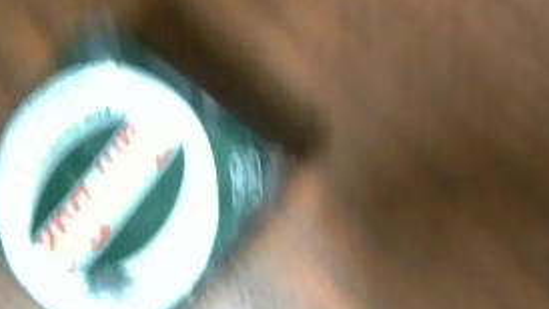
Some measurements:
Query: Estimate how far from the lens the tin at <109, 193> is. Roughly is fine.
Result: The tin at <109, 193> sits about 152 millimeters away.
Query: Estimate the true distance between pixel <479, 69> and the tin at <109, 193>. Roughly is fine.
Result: Estimated: 96 millimeters.
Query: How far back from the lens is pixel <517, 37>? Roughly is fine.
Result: That's 165 millimeters.
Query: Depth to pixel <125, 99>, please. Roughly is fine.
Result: Close to 152 millimeters.
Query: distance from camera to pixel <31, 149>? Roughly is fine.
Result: It's roughly 154 millimeters from the lens.
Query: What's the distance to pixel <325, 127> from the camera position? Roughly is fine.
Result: About 170 millimeters.
